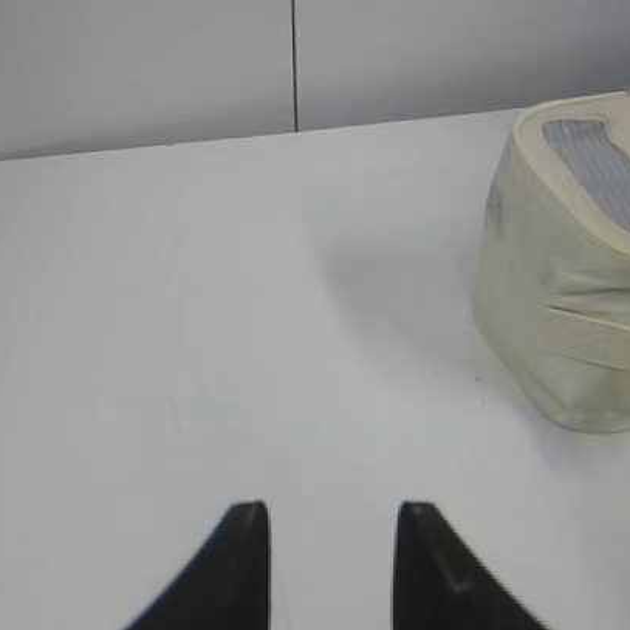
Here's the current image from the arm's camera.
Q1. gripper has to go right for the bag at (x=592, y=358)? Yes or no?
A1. yes

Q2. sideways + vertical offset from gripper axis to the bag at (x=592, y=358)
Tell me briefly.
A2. The gripper should go 15.1 centimeters right and 8.4 centimeters down.

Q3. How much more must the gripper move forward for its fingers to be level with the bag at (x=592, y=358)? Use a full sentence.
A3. Measured along the approach axis, the fingertips are short of the bag at (x=592, y=358) by 29.9 centimeters.

